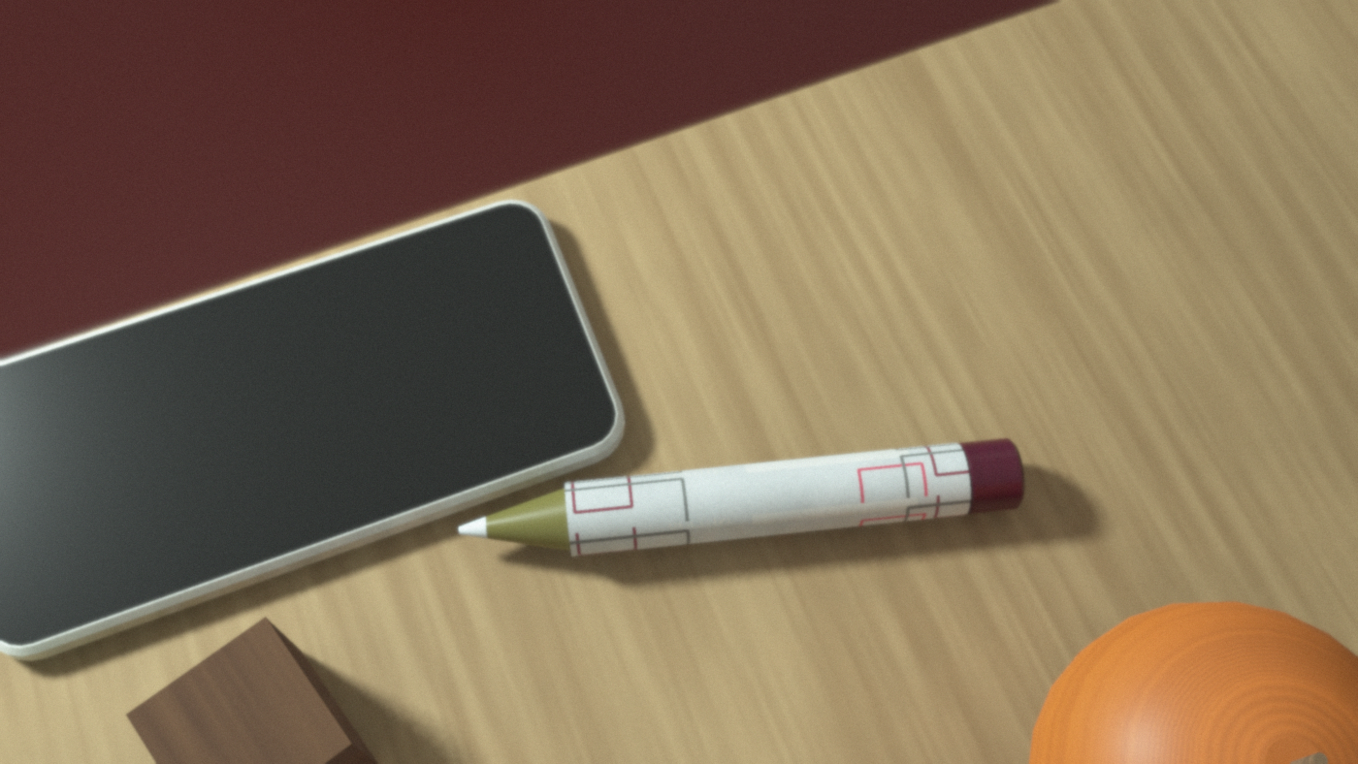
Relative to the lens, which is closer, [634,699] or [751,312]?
[634,699]

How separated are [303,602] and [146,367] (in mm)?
71

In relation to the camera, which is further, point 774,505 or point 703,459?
point 703,459

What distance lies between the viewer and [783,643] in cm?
33.0

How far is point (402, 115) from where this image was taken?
1369mm

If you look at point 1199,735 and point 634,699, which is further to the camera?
point 634,699

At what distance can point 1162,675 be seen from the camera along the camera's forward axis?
26.6cm

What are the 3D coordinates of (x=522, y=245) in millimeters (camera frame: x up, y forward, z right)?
(35, 361, -40)

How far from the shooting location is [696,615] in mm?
332

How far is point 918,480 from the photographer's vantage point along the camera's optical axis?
1.078 feet

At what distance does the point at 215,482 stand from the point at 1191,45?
287 millimetres

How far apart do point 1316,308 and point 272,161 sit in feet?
3.74

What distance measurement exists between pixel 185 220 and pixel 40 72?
232 millimetres

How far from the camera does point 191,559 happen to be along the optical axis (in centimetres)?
32.7

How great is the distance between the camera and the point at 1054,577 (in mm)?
337

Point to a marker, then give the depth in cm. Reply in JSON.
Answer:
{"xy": [765, 498], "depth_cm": 32.6}

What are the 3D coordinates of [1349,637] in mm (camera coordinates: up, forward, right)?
(-60, 333, 158)

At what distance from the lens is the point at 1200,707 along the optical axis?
10.20 inches
